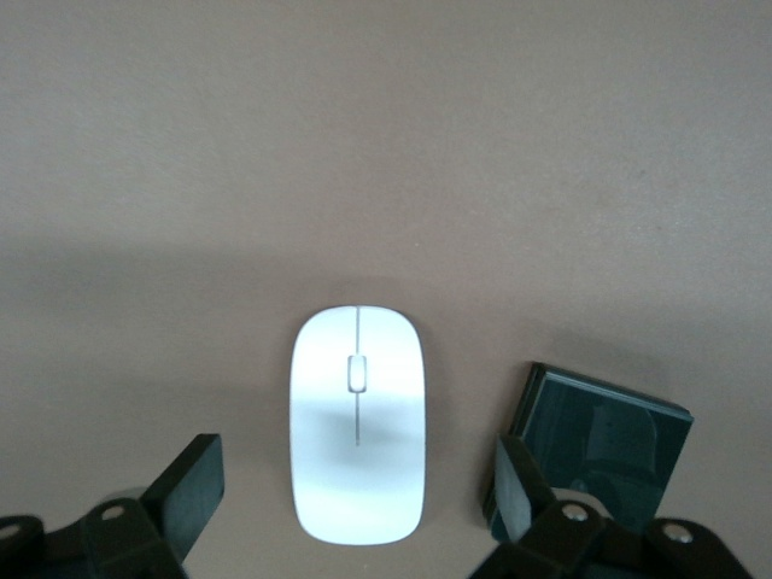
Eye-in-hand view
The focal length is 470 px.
The mouse at pixel (357,385) measures 55 mm across.
The depth of the mouse at pixel (357,385) is 187 mm.
